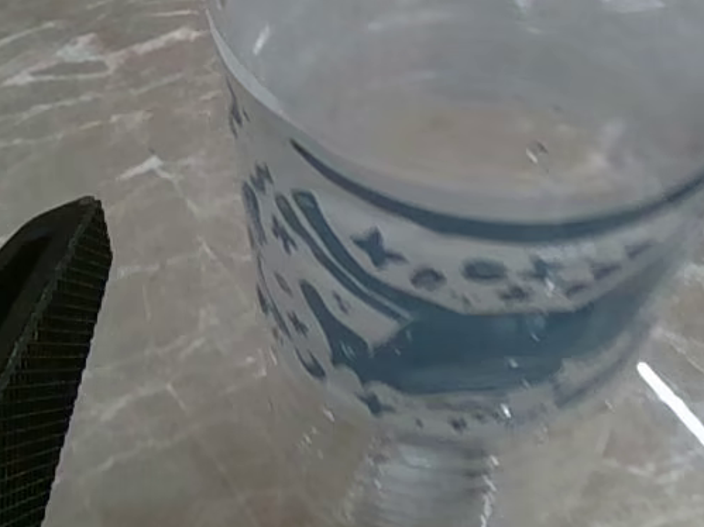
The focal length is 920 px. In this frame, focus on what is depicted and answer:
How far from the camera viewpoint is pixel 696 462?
236mm

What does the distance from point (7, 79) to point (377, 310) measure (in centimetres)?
25.3

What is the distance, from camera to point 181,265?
0.271 metres

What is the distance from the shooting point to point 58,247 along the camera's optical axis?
0.104m

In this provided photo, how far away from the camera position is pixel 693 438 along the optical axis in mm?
240

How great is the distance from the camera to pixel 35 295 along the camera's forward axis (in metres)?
0.095

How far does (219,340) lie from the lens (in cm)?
25.6

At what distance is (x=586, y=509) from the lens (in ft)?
0.750

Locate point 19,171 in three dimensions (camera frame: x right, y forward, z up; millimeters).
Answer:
(-105, 292, 29)

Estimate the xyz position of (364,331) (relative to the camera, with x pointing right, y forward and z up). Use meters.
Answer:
(0.002, 0.110, -0.008)

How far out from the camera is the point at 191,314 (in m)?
0.261

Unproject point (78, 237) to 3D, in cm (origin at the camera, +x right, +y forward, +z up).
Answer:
(-3.2, 10.7, 0.3)

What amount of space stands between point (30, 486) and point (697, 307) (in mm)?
218

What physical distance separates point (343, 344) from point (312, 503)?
0.407 ft

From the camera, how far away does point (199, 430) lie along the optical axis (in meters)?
0.240

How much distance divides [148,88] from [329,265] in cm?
22.8

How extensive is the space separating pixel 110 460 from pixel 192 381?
0.097ft
